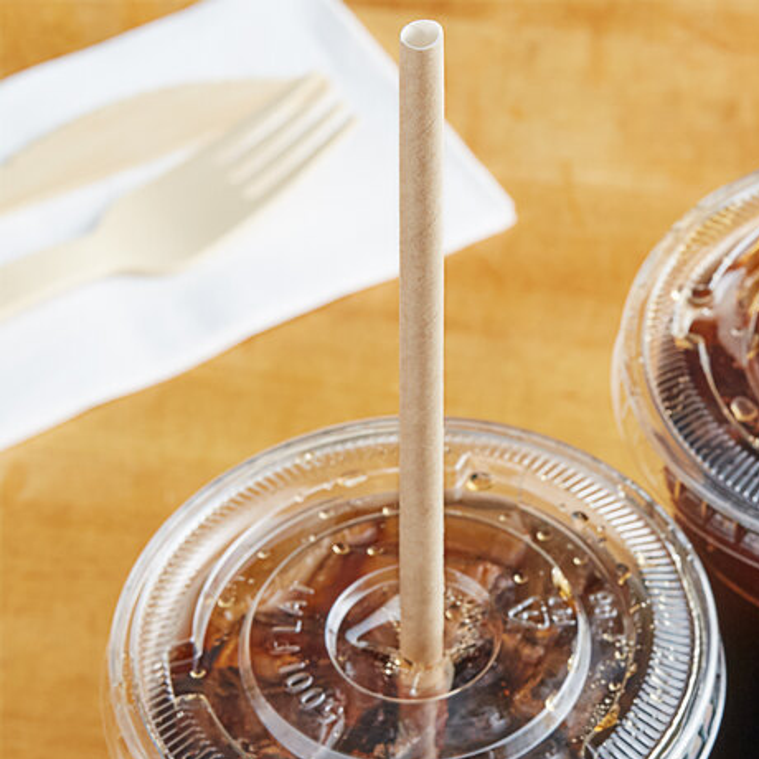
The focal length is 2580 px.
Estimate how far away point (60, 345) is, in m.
0.57
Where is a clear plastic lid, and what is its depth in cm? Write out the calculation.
Position in the image: (342, 713)
Edges: (109, 698), (718, 659)
Span in the image = √((718 − 109)² + (698 − 659)²) = 610 px
True span ≈ 9.6 cm
Distance = focal length × true span ÷ span in the image = 2580 × 9.6 ÷ 610 = 40.6 cm
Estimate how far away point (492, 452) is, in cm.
44.6
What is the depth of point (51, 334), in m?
0.58
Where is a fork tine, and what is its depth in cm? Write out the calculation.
Position in the image: (266, 117)
Edges: (208, 155), (325, 76)
Span in the image = √((325 − 208)² + (155 − 76)²) = 141 px
True span ≈ 3.4 cm
Distance = focal length × true span ÷ span in the image = 2580 × 3.4 ÷ 141 = 62.2 cm
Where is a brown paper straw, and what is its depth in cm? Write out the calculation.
Position in the image: (419, 353)
Edges: (419, 22), (419, 695)
Span in the image = 695 − 22 = 673 px
True span ≈ 9.5 cm
Distance = focal length × true span ÷ span in the image = 2580 × 9.5 ÷ 673 = 36.4 cm
